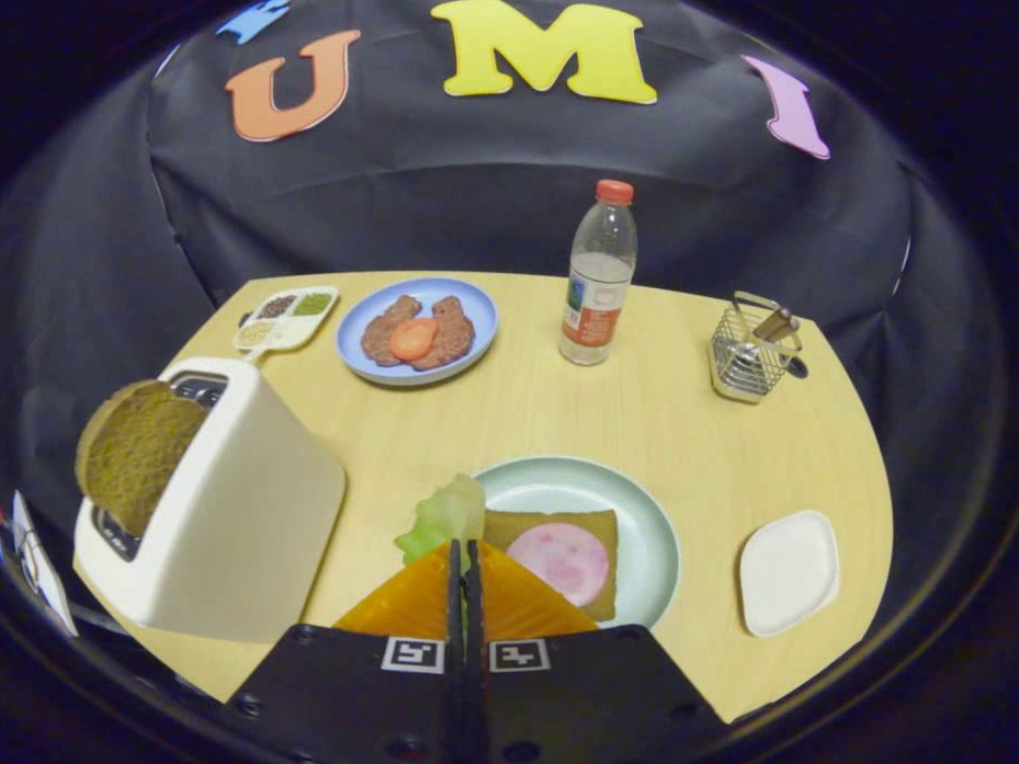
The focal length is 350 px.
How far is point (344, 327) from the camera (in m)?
0.440
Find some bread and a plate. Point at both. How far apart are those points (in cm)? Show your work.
Bread: at (508, 524), depth ≈ 25.0 cm
Plate: at (430, 288), depth ≈ 49.6 cm
Gap in the image plane ≈ 30.2 cm
Depth gap = 49.6 − 25.0 = 24.6 cm
Distance = √(gap in the image plane² + depth gap²) = √(30.2² + 24.6²) = 39.0 cm
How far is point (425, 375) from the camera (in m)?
0.366
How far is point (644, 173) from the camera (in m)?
0.442
